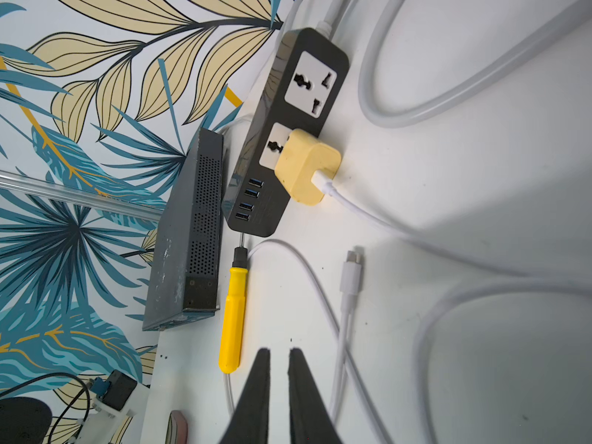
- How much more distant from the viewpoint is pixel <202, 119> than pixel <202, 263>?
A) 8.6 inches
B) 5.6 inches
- B
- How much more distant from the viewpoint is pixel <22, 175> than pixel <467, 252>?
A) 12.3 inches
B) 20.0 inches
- B
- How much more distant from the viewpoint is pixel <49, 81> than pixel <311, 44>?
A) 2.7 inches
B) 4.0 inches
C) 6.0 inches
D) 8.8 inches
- D
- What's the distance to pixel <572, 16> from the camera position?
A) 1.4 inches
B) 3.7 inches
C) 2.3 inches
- B
